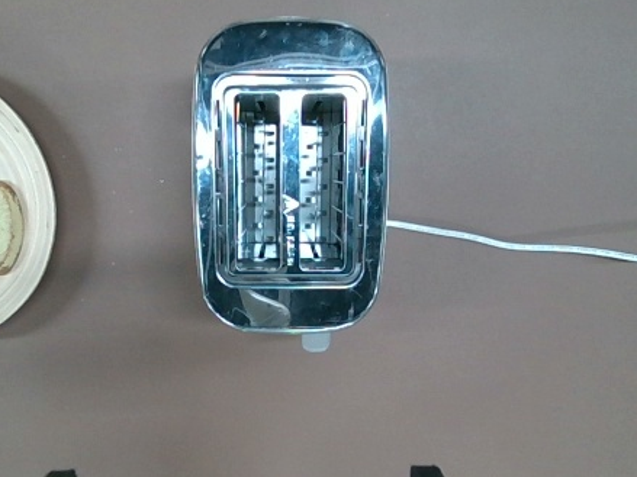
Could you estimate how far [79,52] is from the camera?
598 millimetres

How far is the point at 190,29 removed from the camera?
1.976 feet

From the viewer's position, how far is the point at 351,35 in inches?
17.26

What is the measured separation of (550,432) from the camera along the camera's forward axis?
68.8 centimetres

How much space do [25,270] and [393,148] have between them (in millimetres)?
422

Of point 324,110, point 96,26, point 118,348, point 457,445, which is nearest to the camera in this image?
point 324,110

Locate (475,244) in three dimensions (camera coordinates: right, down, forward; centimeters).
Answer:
(17.7, 0.8, 65.2)

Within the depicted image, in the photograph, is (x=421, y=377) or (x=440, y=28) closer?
(x=440, y=28)

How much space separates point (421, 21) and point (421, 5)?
0.63 inches

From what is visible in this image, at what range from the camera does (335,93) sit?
17.40 inches

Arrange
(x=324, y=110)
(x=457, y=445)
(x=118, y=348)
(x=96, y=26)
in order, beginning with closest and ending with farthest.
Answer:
1. (x=324, y=110)
2. (x=96, y=26)
3. (x=118, y=348)
4. (x=457, y=445)

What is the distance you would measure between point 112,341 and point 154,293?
0.08 metres

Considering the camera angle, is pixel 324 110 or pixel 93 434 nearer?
pixel 324 110

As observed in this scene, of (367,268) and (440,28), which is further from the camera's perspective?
(440,28)

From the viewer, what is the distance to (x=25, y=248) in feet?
1.92

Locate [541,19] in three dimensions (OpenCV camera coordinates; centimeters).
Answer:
(23.7, -23.3, 62.7)

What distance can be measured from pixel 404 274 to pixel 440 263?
0.04 meters

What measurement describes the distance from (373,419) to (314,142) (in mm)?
364

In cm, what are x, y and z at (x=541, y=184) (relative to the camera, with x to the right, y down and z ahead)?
(24.9, -5.9, 65.0)

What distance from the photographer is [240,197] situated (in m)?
0.48

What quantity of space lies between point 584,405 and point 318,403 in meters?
0.32

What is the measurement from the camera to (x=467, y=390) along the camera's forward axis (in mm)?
674

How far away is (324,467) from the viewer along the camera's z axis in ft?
2.21
